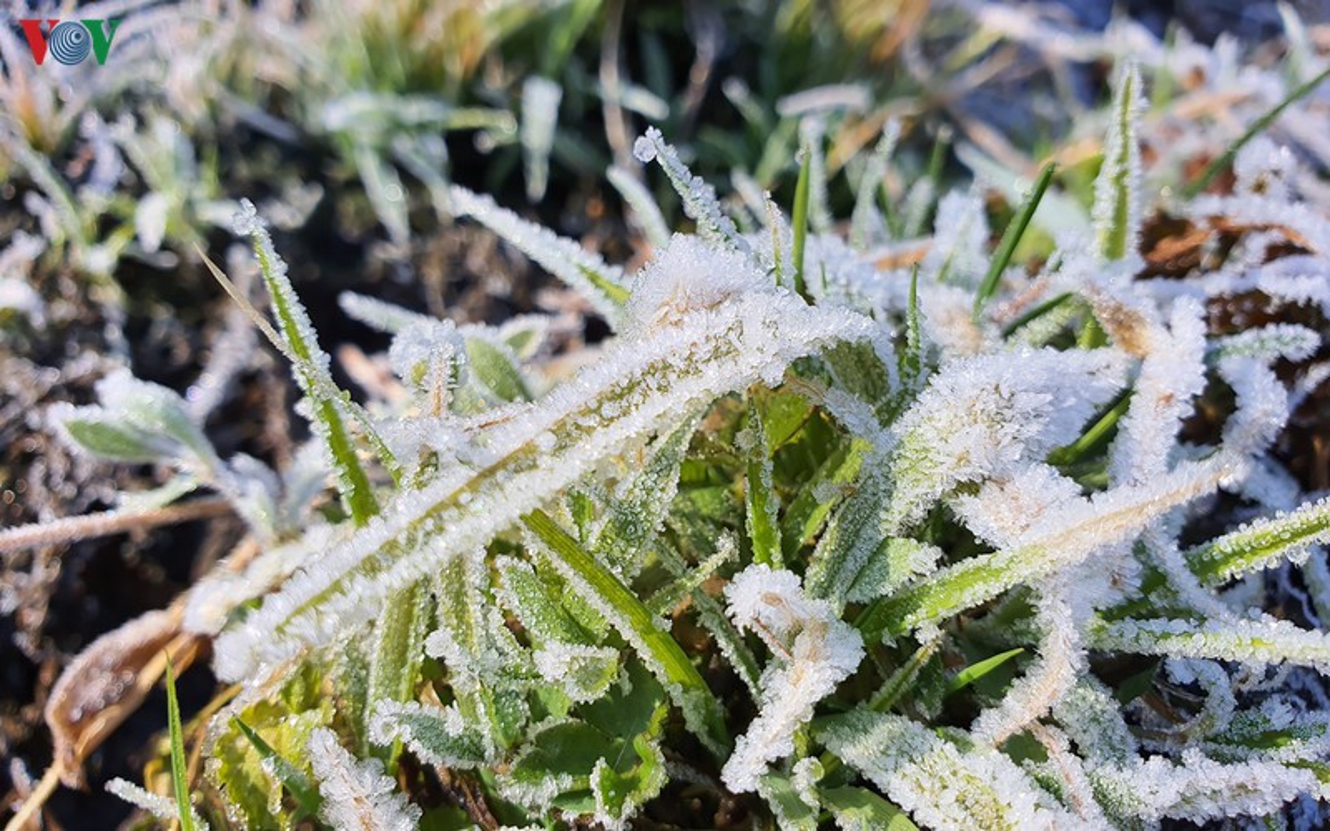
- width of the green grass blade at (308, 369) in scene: 3 mm
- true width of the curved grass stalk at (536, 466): 9 mm
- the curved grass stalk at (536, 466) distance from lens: 163 mm
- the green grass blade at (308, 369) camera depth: 173 mm
